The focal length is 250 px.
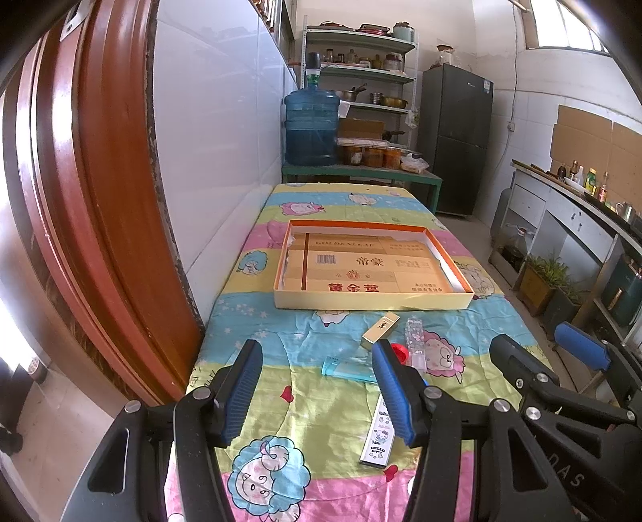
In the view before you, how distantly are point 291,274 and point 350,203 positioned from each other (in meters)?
0.39

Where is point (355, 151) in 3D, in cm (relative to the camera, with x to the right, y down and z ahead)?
(18.6, -63.6, 109.4)

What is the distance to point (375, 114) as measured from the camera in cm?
195.1

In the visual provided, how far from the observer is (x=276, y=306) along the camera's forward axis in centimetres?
33.4

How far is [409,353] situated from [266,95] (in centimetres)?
78.0

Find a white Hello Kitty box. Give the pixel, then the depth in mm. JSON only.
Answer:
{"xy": [377, 434], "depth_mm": 193}

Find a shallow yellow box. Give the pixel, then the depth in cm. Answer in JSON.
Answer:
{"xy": [373, 300], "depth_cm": 32.7}

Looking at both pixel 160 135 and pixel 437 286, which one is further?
pixel 437 286

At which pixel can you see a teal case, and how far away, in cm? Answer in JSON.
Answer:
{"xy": [345, 368], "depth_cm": 25.5}

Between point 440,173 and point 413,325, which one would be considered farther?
point 440,173

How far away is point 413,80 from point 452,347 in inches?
92.59

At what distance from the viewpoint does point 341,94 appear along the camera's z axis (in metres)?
1.68

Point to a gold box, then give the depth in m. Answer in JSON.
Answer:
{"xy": [379, 331], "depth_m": 0.289}

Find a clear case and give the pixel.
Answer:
(415, 345)

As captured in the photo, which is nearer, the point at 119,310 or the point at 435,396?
the point at 435,396

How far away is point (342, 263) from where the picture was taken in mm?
420

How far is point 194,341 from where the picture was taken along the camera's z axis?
28.4 cm

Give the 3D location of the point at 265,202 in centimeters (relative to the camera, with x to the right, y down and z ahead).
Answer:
(-15.8, -23.2, 69.9)

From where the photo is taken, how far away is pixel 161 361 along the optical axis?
0.724 ft

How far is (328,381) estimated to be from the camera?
9.89 inches

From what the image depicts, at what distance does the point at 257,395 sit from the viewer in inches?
9.13

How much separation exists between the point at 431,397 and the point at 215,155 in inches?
15.38
